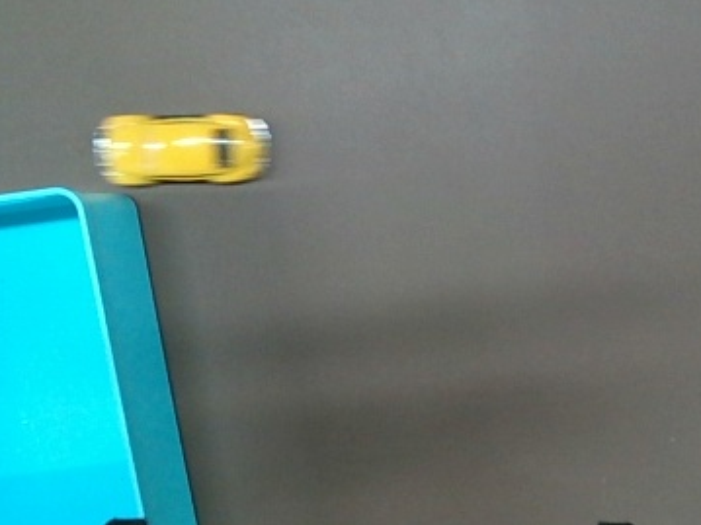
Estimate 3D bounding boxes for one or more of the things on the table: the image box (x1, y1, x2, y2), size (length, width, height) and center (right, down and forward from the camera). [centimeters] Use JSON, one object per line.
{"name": "yellow toy car", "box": [92, 113, 271, 185], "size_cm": [11.9, 4.7, 1.7], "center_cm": [-11.5, -7.6, 53.0]}

